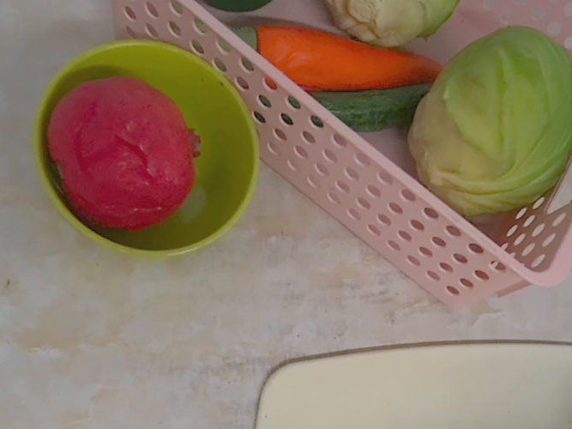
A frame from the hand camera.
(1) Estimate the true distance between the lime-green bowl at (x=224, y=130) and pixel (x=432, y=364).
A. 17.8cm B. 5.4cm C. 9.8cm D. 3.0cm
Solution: A
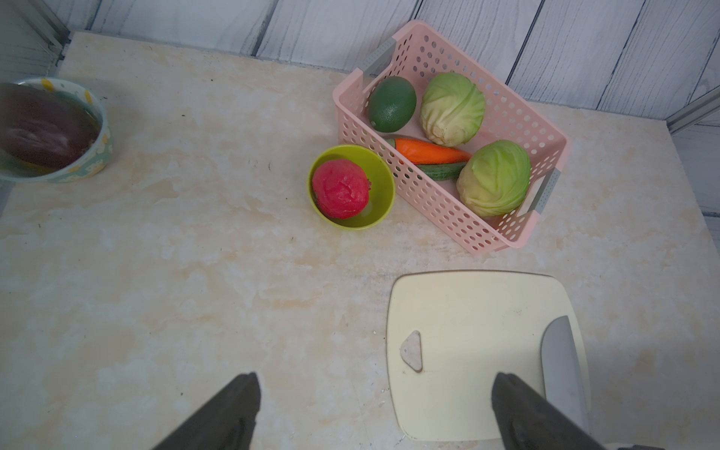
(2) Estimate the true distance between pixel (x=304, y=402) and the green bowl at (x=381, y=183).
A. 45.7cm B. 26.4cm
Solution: B
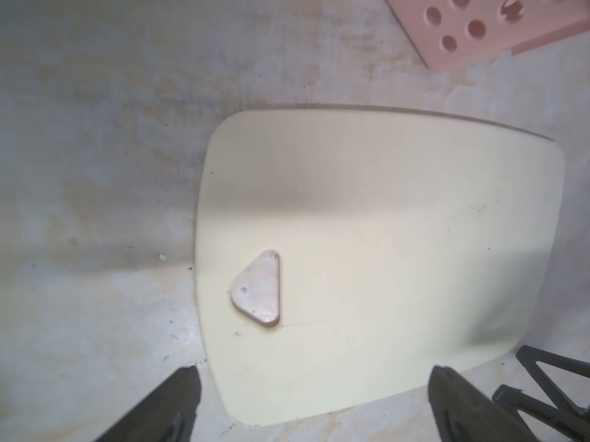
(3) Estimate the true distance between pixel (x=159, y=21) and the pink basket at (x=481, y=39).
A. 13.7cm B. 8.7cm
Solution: A
